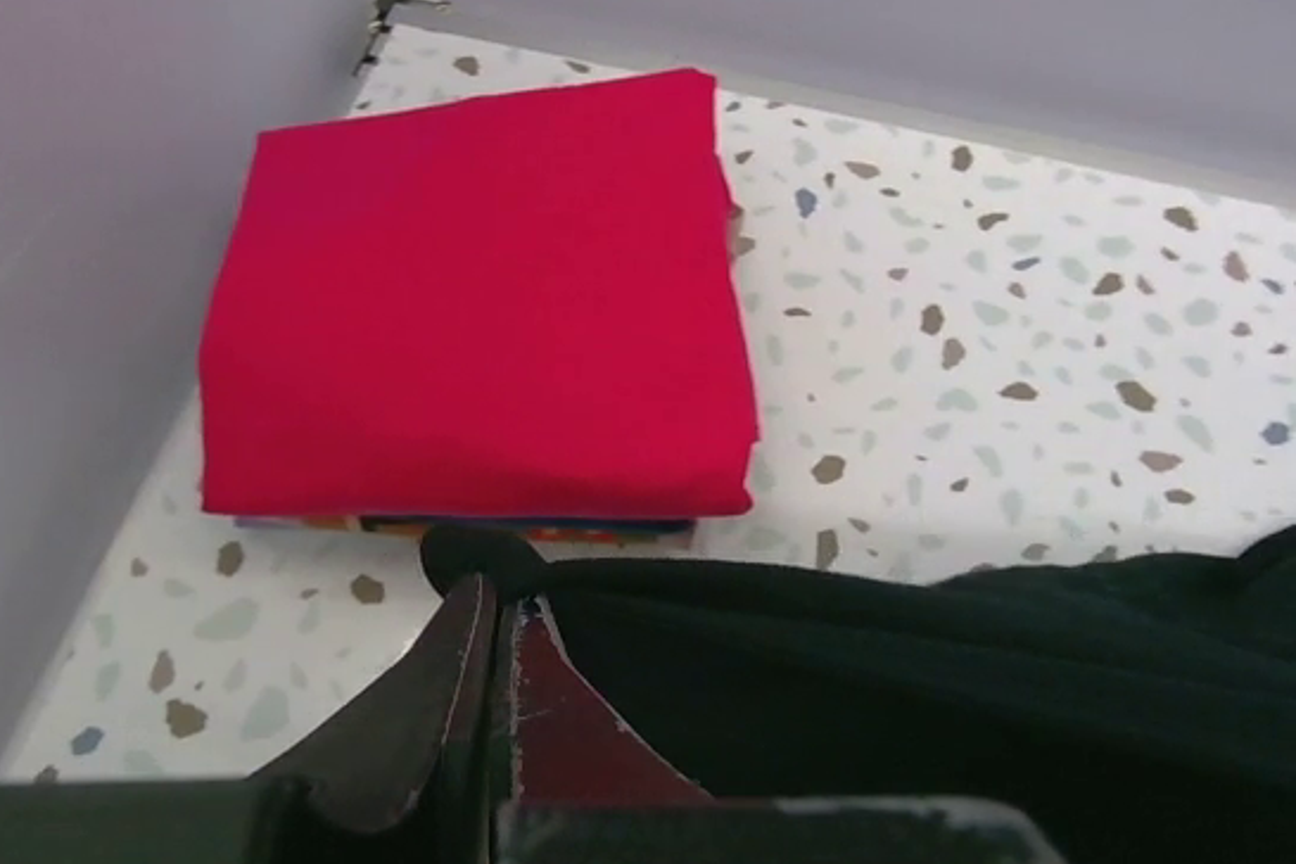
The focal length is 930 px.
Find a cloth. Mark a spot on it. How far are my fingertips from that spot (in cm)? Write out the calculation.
Where the fingertips would meet: at (500, 599), depth ≈ 14.8 cm
Cloth: at (475, 319), depth ≈ 40.1 cm
Forward = object depth - fingertip depth = 40.1 - 14.8 = 25.3 cm
Right of the fingertips ≈ -2.5 cm
Down from the fingertips ≈ -8.0 cm
Straight-line distance = √(forward² + right² + down²) = √(25.3² + (-2.5)² + (-8.0)²) = 26.7 cm
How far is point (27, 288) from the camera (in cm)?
42.2
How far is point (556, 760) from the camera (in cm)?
7.8
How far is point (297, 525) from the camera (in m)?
0.482
